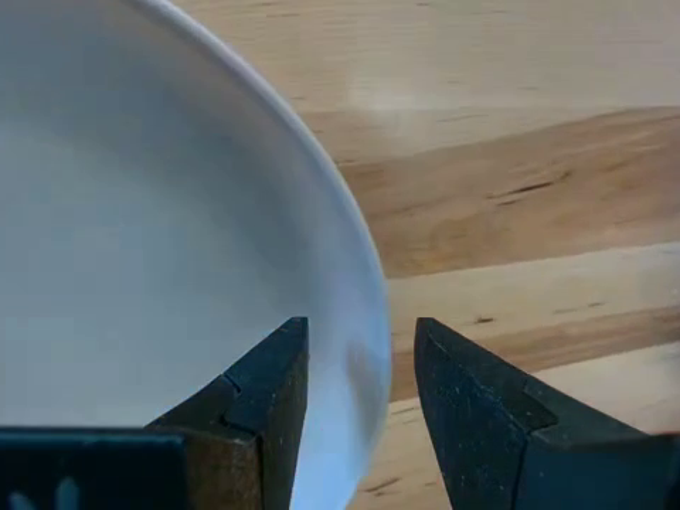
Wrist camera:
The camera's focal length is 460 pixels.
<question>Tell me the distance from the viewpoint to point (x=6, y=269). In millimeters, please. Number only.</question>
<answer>94</answer>
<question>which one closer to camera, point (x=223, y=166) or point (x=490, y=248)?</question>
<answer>point (x=223, y=166)</answer>
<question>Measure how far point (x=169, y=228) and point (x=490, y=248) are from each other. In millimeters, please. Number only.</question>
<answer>88</answer>
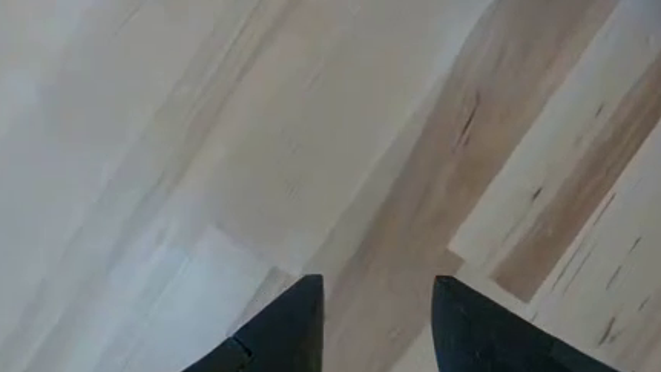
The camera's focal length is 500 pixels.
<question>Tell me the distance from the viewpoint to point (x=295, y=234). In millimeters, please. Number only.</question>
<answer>210</answer>
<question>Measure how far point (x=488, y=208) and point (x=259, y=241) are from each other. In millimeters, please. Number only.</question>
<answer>98</answer>
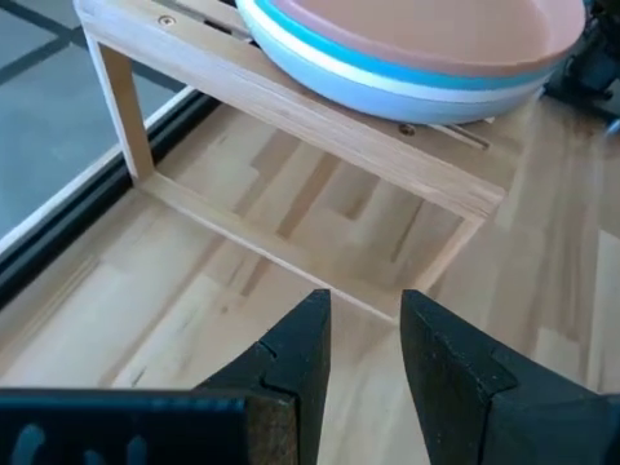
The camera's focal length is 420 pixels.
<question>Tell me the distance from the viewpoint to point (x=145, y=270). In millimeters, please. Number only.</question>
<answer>329</answer>
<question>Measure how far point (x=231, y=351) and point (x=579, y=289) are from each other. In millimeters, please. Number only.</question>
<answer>312</answer>
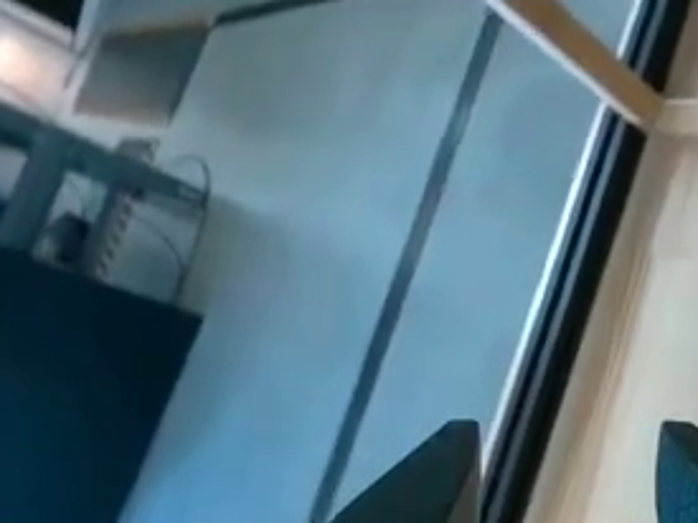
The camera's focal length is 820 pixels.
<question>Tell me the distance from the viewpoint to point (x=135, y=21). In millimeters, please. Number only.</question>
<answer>4590</answer>
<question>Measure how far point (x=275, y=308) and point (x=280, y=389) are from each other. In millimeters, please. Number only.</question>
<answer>279</answer>
